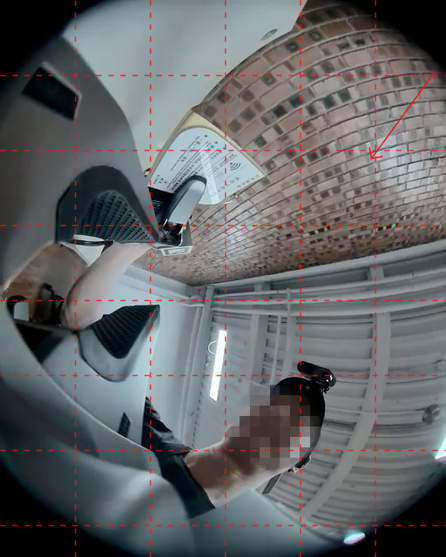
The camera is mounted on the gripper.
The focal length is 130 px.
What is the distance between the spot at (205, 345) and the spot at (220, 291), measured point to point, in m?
The direct distance between the spot at (205, 345) and the spot at (220, 291) works out to 1.26 meters.
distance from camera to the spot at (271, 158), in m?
The distance from the camera to the spot at (271, 158) comes out to 0.46 meters.
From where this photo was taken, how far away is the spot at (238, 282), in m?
Along the camera's viewing axis, the spot at (238, 282) is 2.21 meters out.
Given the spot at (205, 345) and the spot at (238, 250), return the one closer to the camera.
In this photo, of the spot at (205, 345) and the spot at (238, 250), the one closer to the camera is the spot at (238, 250).
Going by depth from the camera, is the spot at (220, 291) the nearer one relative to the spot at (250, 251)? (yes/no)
no
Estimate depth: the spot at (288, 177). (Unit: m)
The estimated depth of the spot at (288, 177) from the camera is 0.53 meters.
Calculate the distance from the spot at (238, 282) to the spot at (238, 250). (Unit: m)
As the crow flies, the spot at (238, 282) to the spot at (238, 250) is 1.01 meters.
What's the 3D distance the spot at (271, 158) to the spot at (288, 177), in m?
The actual distance between the spot at (271, 158) and the spot at (288, 177) is close to 0.13 meters.
